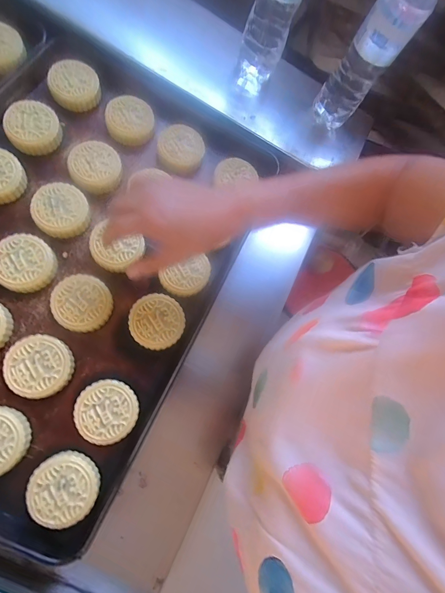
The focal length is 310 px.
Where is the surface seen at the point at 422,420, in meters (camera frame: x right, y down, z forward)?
(0.117, 0.072, 0.183)

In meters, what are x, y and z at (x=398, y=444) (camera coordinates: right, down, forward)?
(0.106, 0.089, 0.189)

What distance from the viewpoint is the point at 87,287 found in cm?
39.8

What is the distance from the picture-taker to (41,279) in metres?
0.397

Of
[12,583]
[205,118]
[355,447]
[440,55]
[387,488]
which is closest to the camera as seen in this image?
[387,488]

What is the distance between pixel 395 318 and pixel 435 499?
0.107 m

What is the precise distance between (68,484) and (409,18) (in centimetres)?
67.7

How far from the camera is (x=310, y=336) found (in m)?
0.286

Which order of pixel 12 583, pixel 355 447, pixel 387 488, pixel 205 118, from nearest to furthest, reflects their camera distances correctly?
pixel 387 488, pixel 355 447, pixel 12 583, pixel 205 118

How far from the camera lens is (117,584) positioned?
1.276 ft

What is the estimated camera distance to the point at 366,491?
19.3cm

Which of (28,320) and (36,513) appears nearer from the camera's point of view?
(36,513)

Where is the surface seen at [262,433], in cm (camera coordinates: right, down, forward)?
(3.6, 12.4, 28.4)

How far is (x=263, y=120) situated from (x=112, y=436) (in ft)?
1.672

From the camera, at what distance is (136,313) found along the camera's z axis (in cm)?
40.6

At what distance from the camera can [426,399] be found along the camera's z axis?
184mm

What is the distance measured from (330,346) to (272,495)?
4.78 inches

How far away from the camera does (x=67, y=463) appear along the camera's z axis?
349mm

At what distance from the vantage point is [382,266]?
0.283m

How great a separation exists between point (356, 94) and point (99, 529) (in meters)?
0.680

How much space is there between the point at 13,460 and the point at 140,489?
15.0 cm

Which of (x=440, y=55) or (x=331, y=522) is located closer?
(x=331, y=522)

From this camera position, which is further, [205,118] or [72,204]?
[205,118]
